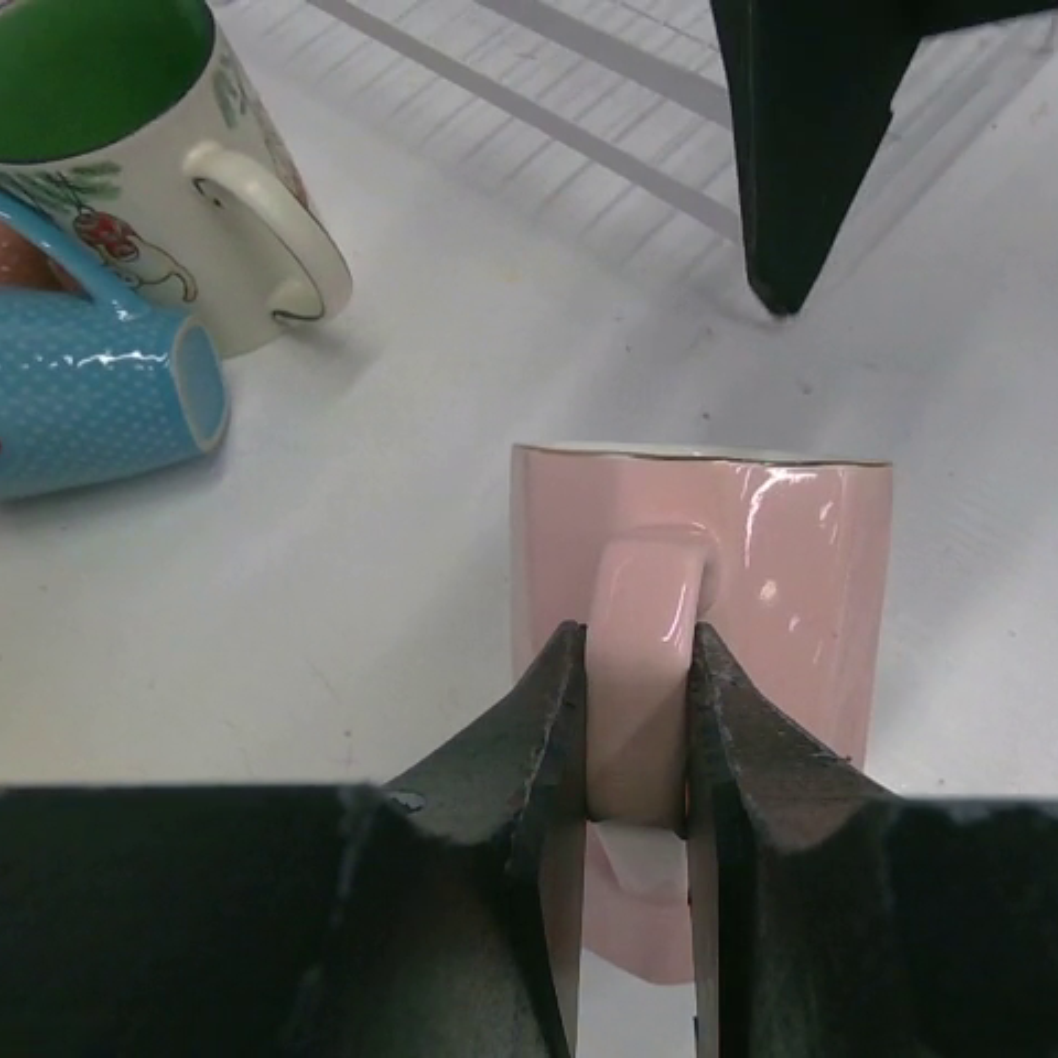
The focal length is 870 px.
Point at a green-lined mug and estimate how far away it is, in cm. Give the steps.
Position in the image: (56, 78)
Endpoints: (93, 250), (237, 57)
Apparent span = sqrt((237 - 93)^2 + (250 - 57)^2) = 241 px
Physical span ≈ 8.8 cm
Depth = focal length * physical span / apparent span = 870 * 8.8 / 241 = 31.8 cm
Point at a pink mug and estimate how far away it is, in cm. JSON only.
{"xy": [638, 541], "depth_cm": 13.3}
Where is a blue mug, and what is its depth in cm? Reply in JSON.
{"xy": [69, 391], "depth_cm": 30.1}
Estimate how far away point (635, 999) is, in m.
0.267
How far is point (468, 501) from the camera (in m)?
0.344
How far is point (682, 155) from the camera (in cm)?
41.5
